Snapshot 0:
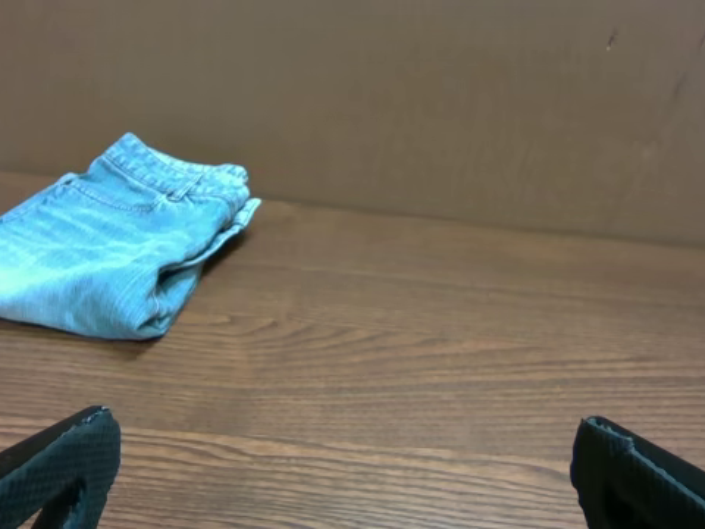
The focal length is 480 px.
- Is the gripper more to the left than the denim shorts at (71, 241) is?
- Nope.
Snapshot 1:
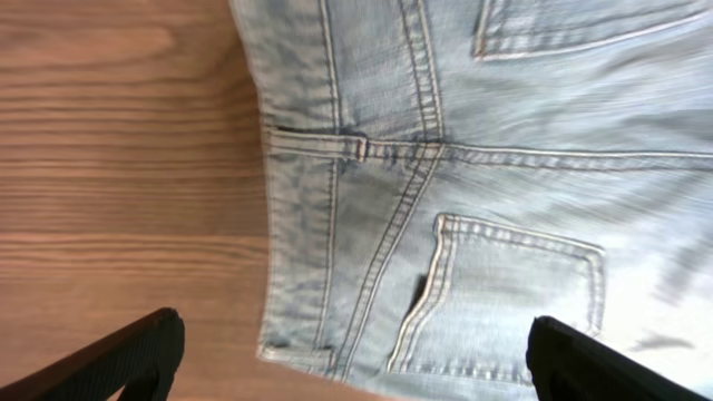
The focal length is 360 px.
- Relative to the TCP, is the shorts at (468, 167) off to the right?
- Yep.
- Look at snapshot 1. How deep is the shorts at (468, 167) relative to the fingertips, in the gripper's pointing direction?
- About 12.4 centimetres.
